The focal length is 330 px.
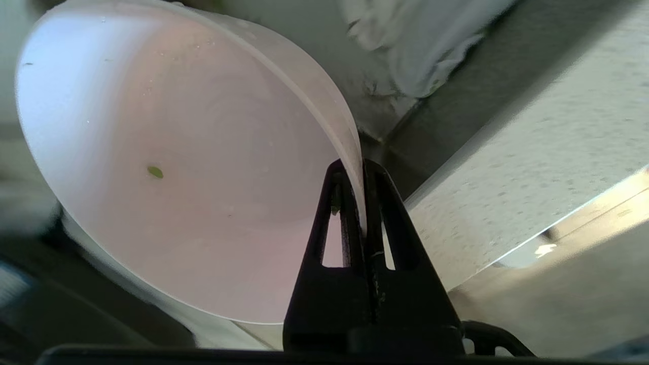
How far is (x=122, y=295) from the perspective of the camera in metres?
0.445

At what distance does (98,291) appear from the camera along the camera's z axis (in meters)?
0.430

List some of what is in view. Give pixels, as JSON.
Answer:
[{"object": "bowl", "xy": [178, 178]}]
